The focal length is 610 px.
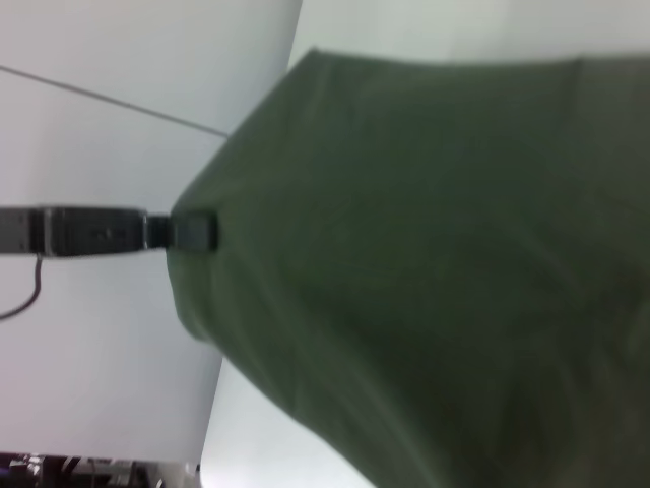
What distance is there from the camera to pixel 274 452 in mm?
546

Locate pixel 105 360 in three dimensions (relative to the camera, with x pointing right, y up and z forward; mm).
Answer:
(-260, -132, 712)

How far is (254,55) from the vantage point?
30.00 inches

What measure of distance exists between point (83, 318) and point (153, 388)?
0.389 feet

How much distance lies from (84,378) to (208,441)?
0.521 feet

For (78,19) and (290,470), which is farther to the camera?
(78,19)

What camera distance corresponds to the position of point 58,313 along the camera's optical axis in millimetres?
686

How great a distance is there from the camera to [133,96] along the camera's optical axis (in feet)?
2.310

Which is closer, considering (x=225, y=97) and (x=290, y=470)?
(x=290, y=470)

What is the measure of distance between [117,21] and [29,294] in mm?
314

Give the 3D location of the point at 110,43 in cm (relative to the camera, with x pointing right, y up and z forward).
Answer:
(-24.5, 22.4, 68.9)

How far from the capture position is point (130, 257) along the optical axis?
2.346ft

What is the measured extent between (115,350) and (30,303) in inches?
4.12

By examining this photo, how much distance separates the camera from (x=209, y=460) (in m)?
0.709

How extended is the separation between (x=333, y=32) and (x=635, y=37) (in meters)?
0.414

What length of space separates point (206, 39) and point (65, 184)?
235mm

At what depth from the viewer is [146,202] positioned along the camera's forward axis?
28.29 inches

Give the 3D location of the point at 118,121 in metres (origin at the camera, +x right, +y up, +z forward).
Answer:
(-0.240, 0.139, 0.699)

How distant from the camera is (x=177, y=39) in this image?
72.1cm

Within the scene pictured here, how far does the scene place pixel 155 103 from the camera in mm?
716
